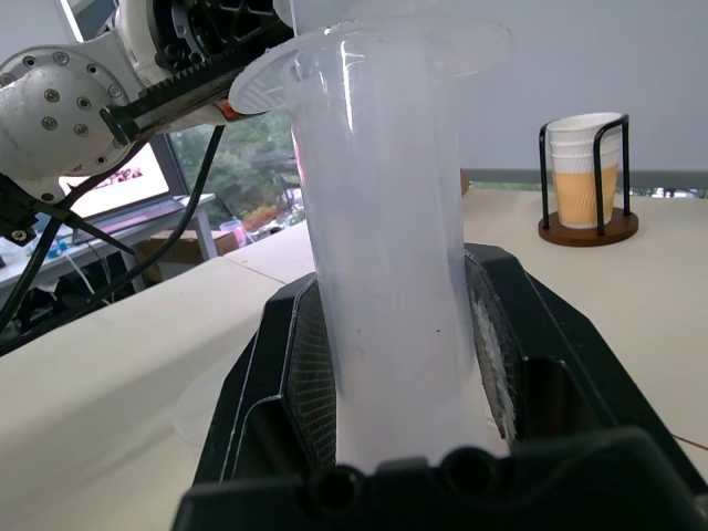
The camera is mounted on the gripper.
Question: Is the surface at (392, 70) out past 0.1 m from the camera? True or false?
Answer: False.

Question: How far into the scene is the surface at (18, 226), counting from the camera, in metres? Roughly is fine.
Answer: Approximately 0.23 m.

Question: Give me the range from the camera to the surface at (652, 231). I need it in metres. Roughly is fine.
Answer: That's 0.49 m.

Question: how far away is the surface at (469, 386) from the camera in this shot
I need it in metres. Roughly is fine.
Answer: About 0.09 m.

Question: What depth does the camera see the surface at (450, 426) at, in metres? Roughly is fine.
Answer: Estimated at 0.09 m.

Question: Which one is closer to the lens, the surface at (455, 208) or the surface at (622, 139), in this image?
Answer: It's the surface at (455, 208).

